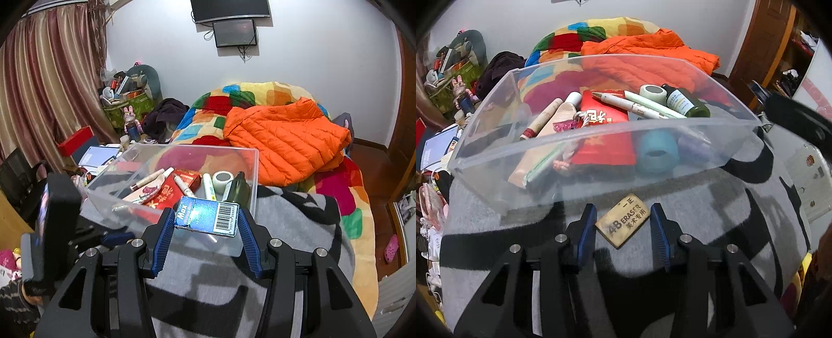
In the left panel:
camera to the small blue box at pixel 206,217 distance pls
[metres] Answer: Depth: 0.118 m.
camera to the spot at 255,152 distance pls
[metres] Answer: Depth: 0.252 m.
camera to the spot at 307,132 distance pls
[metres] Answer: Depth: 0.424 m.
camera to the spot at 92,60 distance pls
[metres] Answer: Depth: 1.272 m.
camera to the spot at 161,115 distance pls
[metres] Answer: Depth: 0.946 m.
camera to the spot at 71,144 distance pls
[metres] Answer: Depth: 0.812 m.
